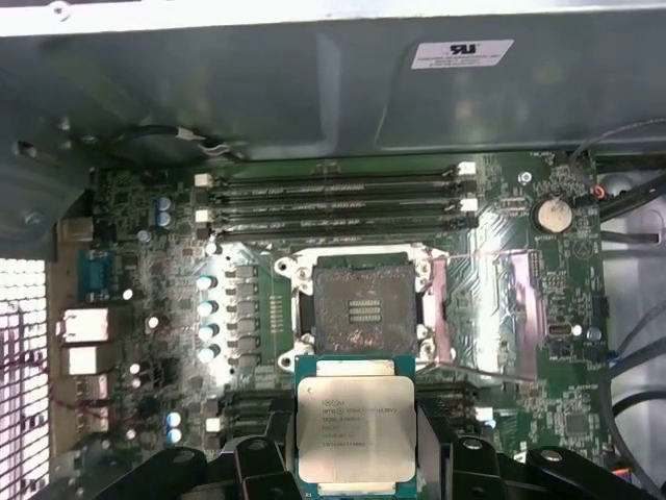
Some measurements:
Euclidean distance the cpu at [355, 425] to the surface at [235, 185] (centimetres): 16
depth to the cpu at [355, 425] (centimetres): 14
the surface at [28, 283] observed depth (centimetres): 20
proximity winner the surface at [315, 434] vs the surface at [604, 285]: surface at [315, 434]
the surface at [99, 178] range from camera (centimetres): 25
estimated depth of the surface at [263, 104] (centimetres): 17
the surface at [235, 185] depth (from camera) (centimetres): 24
